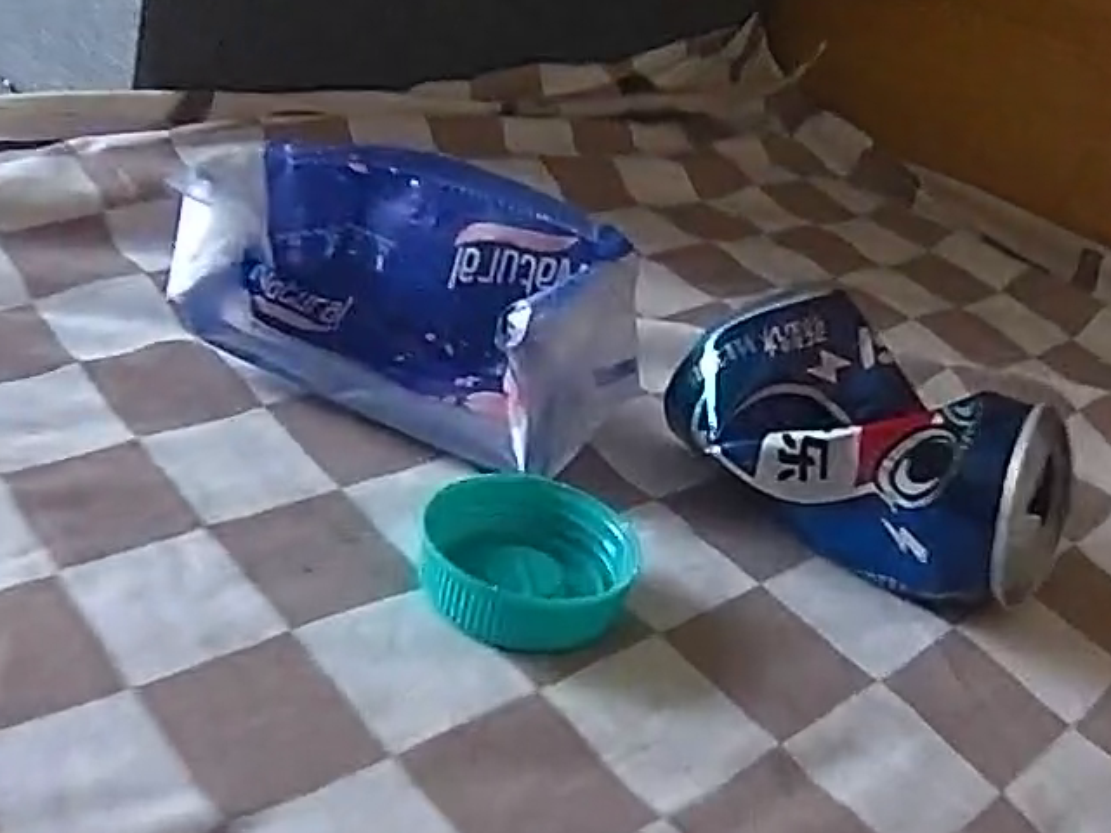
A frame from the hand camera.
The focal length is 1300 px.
Relative to the blue snack wrapper @ x=427, y=295, which way is the can @ x=948, y=505 in the photo: right or left?
Options: left | right
right

Up or down in the image: which way must the blue snack wrapper @ x=427, y=295 move to reach the can @ x=948, y=505?
Options: down | up
down

